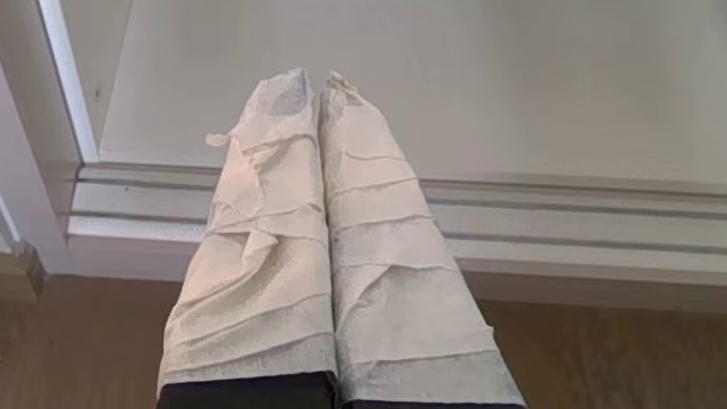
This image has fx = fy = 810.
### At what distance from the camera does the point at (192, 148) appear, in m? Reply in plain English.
Along the camera's viewing axis, the point at (192, 148) is 0.857 meters out.

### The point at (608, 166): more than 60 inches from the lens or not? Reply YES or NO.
NO.

